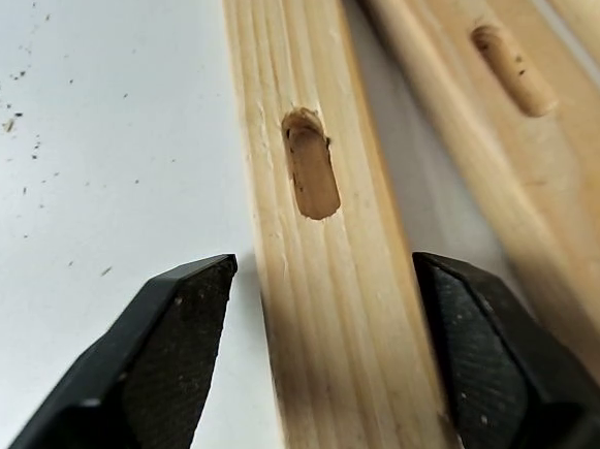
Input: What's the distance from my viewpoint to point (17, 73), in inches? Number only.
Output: 5.6
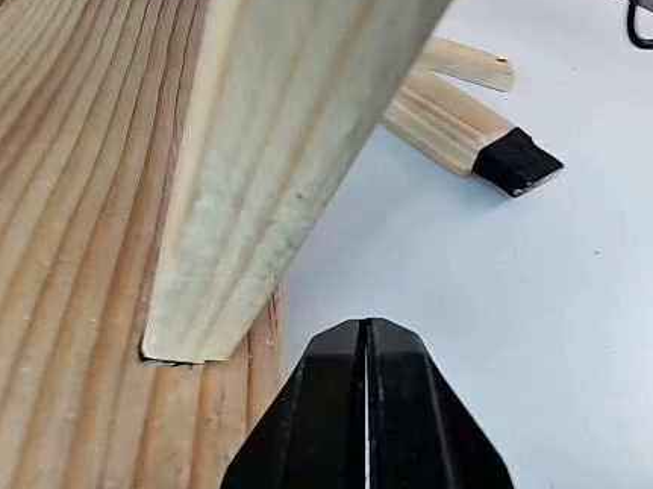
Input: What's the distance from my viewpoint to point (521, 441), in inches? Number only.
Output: 5.6
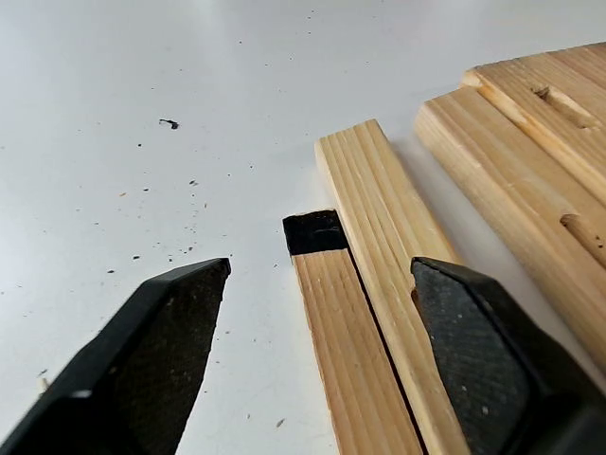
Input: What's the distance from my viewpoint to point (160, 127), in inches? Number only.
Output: 7.3
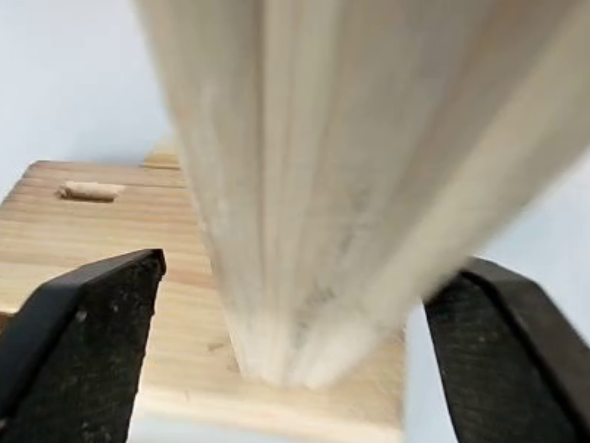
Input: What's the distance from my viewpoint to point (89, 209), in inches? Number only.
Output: 9.8
